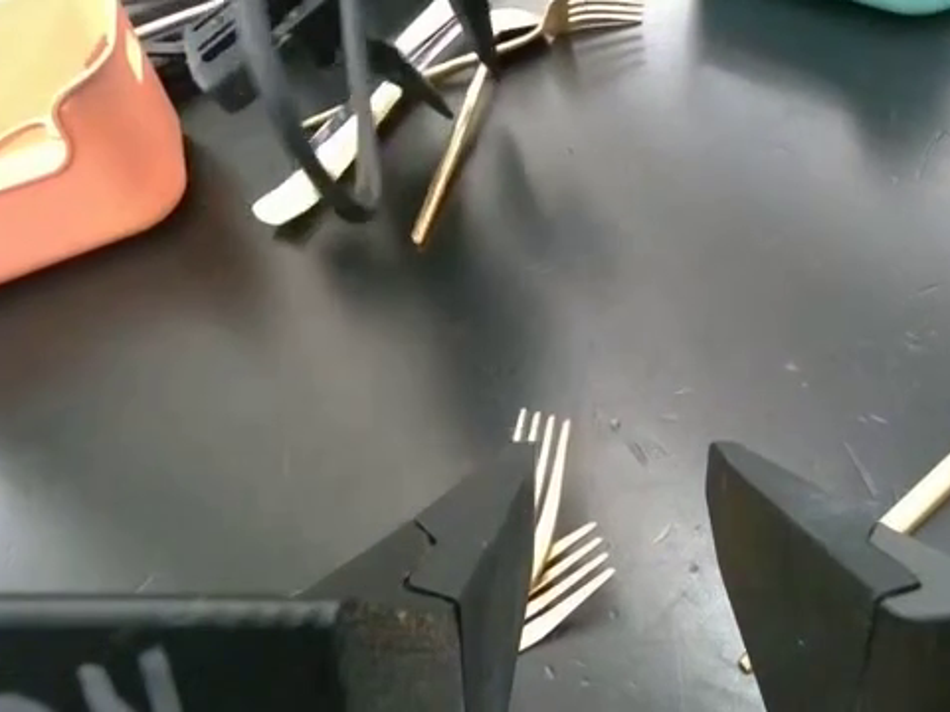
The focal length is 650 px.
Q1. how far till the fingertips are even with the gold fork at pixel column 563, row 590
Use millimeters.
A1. 59 millimeters.

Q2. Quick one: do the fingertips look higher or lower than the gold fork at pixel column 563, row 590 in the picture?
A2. The fingertips are higher in the picture.

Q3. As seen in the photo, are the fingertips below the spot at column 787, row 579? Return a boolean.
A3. False.

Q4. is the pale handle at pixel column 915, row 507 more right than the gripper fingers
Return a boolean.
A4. True

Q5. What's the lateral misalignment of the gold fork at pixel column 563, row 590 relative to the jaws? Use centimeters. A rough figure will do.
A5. Left by 1 centimeter.

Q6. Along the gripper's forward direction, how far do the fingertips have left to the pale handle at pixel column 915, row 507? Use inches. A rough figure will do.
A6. 3 inches.

